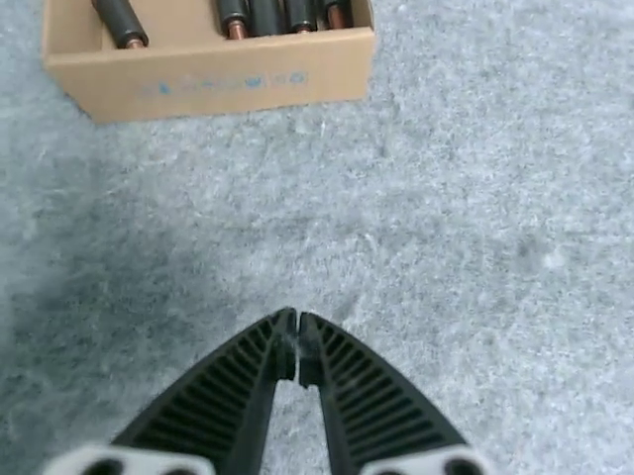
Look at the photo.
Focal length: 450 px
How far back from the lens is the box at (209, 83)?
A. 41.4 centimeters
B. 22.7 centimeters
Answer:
B. 22.7 centimeters
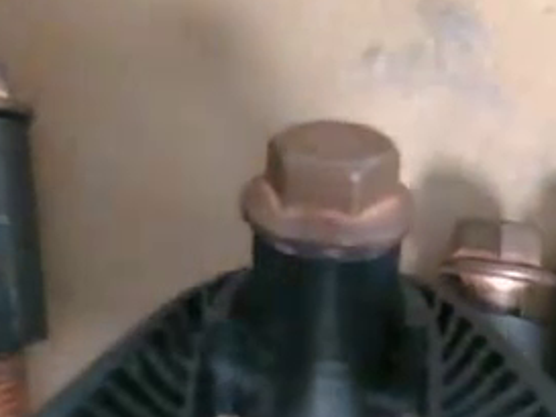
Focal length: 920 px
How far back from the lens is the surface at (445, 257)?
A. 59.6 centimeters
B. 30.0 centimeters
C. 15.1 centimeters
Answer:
C. 15.1 centimeters
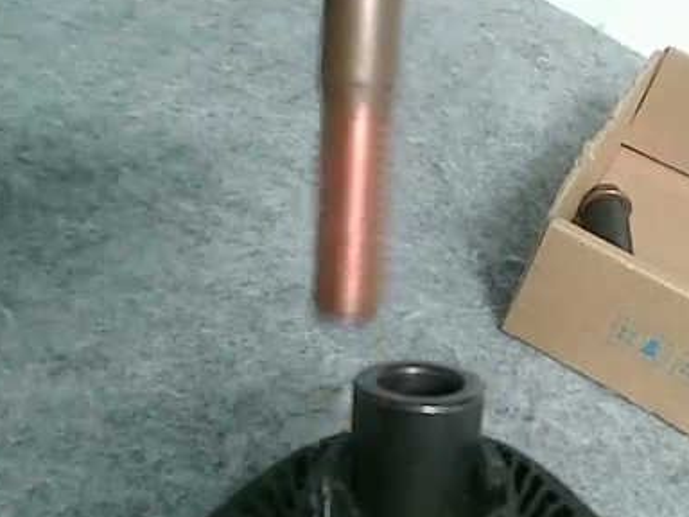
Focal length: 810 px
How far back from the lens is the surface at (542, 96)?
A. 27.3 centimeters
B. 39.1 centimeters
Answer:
B. 39.1 centimeters
